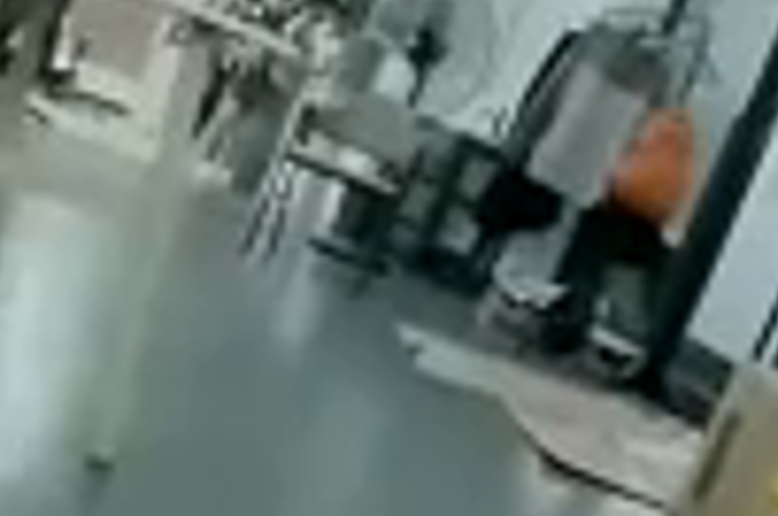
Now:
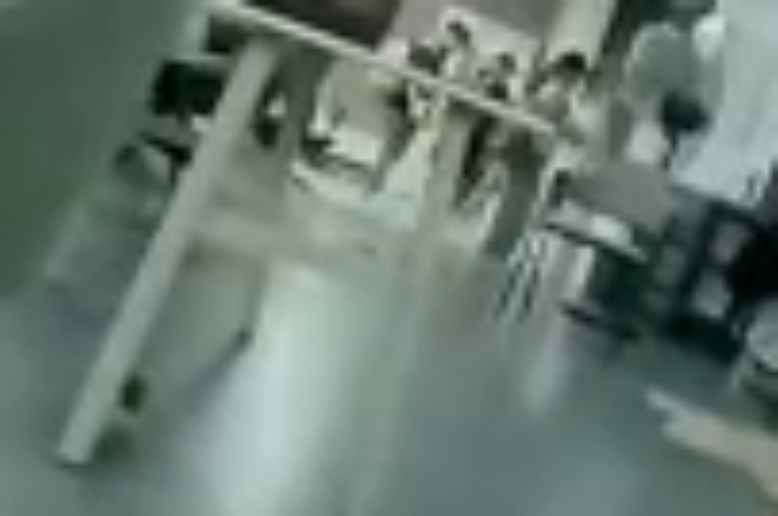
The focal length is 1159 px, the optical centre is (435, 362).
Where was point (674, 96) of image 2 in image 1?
[422, 31]
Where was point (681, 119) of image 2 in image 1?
[429, 53]
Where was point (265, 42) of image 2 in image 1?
out of view
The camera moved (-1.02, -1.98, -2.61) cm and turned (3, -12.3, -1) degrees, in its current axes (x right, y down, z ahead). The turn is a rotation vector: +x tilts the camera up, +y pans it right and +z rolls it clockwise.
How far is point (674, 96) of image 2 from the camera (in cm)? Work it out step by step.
In image 1: (422, 31)
Lens distortion: too large to triangulate
Depth ≈ 513.4 cm
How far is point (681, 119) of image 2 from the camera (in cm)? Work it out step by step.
In image 1: (429, 53)
Lens distortion: small
Without the rotation = (429, 53) rotated by (-3, 12.3, 1) degrees = (685, 113)
Shift in y = 113 - 119 = -6 px, too small to triangulate
Depth ≈ 504.3 cm
